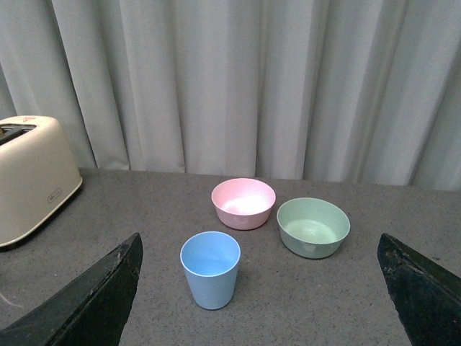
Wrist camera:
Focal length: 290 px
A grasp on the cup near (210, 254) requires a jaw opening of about 0.07 m.
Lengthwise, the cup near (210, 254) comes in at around 0.10 m.
